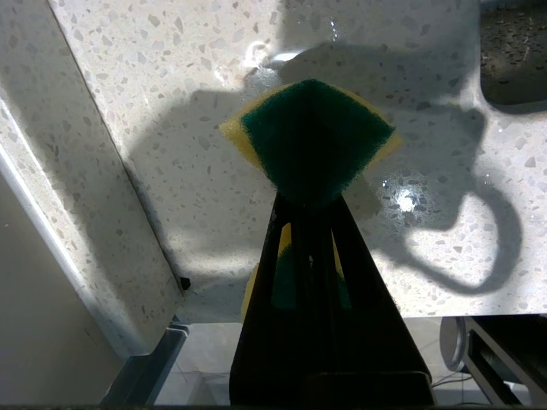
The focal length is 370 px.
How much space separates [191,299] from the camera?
0.21 m

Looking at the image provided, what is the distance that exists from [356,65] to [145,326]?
0.15m

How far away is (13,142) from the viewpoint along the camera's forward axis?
132 millimetres

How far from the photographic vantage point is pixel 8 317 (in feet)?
0.43

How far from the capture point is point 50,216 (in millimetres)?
145

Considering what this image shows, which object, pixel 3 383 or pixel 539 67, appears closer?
pixel 3 383

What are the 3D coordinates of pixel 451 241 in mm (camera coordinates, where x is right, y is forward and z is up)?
(79, 162, -16)

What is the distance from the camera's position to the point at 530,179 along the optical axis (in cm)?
14.3

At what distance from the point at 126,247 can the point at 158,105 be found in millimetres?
68

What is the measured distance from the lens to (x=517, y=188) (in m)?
0.14

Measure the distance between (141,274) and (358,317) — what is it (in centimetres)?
13.0

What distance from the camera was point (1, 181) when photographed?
135 mm

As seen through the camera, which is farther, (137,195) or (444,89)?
(137,195)

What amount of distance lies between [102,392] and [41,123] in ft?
0.40

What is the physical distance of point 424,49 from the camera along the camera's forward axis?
0.424 ft

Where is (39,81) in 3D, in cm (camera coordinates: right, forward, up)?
(-8.9, 13.8, 4.7)

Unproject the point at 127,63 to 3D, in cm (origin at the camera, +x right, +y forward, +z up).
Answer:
(-6.1, 15.4, 5.9)

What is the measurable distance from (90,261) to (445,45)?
0.531 ft

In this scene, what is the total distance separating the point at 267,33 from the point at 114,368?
0.547ft

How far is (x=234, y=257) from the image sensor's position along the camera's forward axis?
19.2 cm

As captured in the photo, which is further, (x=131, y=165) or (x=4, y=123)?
(x=131, y=165)
